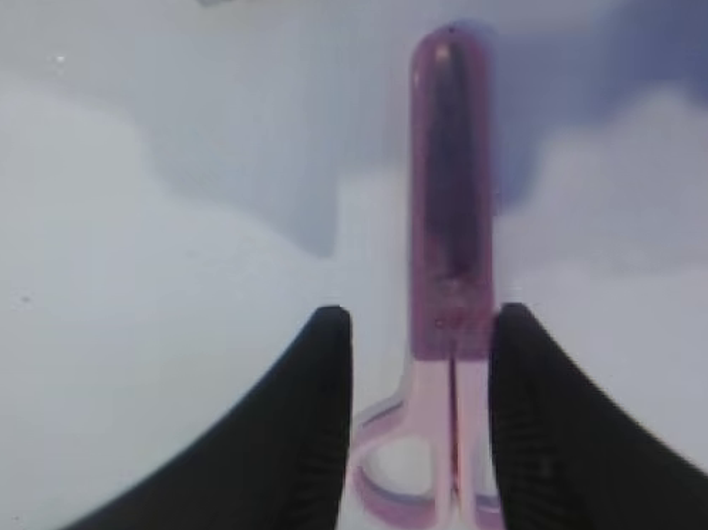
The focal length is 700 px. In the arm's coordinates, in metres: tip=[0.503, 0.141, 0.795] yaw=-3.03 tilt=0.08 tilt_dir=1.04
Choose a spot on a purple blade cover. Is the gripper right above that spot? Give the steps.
Purple blade cover: pixel (451, 250)
Spot straight below the gripper: (426, 266)
Error right in the image ~ 0.005 m
Error up in the image ~ 0.003 m
Image right, in the arm's axes = (cos(yaw), sin(yaw)) = (cos(-3.03), sin(-3.03)) = (-0.994, -0.111)
Image up, in the arm's axes = (-sin(yaw), cos(yaw)) = (0.111, -0.994)
Move = error right * image right + error up * image up = 0.005 * (-0.994, -0.111) + 0.003 * (0.111, -0.994) = (-0.005, -0.004) m
Target = tip + move = (0.503, 0.141) + (-0.005, -0.004) = (0.498, 0.137) m
Distance to move = sqrt((-0.005)**2 + (-0.004)**2) = 0.006 m
Lined up (within 0.02 m)? 0.006 < 0.02, so yes
